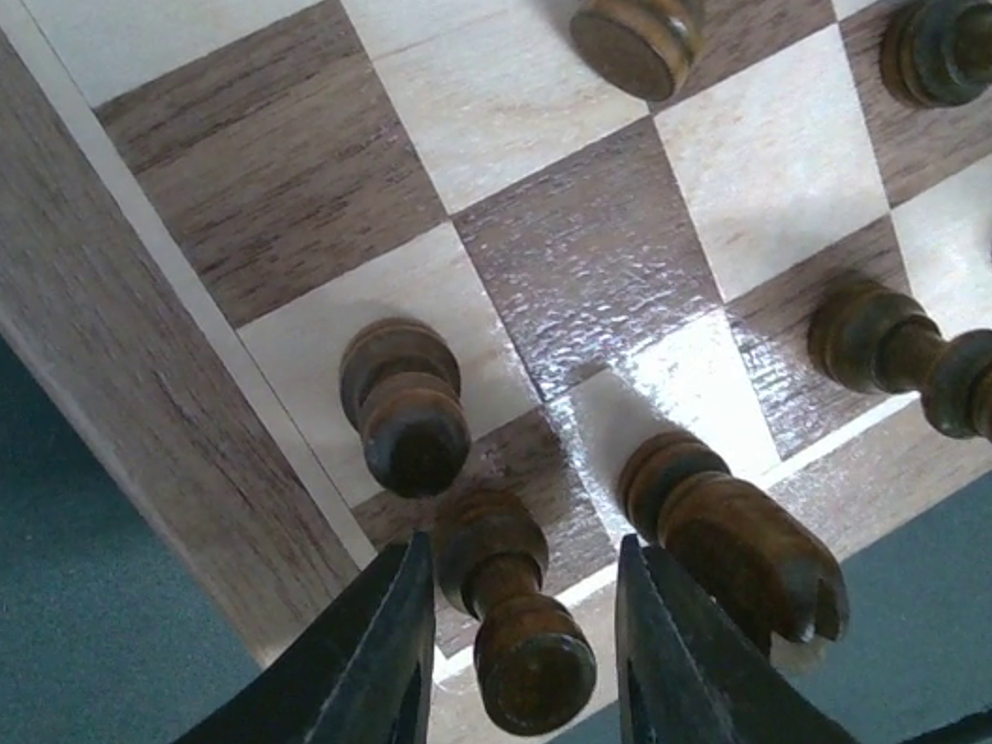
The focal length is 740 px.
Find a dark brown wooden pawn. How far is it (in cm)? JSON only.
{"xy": [534, 660], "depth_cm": 8.0}
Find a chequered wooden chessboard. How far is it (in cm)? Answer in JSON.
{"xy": [325, 64], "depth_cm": 8.7}
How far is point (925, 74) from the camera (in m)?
0.100
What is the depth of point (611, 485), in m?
0.112
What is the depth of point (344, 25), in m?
0.087
